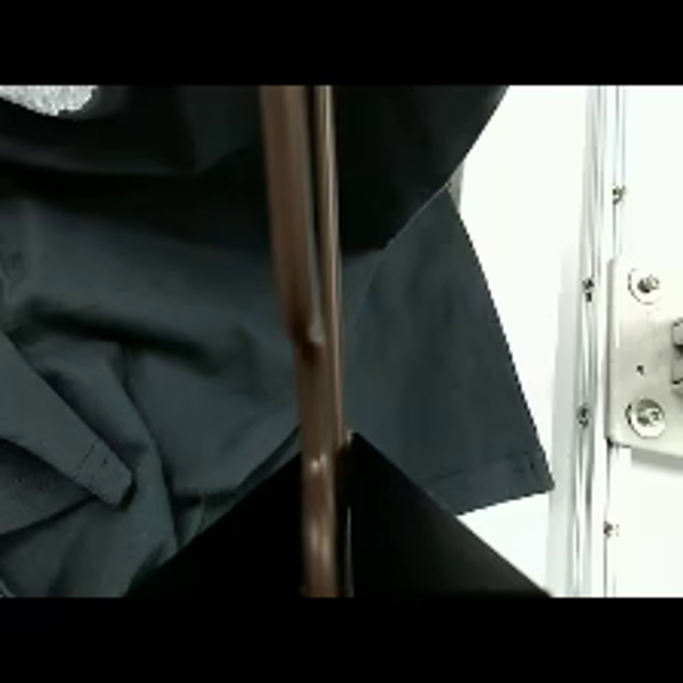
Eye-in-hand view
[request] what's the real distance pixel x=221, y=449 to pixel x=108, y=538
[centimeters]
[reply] 5.7
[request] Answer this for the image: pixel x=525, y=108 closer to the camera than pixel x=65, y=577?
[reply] nope
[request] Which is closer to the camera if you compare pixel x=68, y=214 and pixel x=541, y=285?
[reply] pixel x=68, y=214
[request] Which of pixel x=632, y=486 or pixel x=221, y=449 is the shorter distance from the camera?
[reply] pixel x=221, y=449
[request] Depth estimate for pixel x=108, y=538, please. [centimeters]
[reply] 27.0
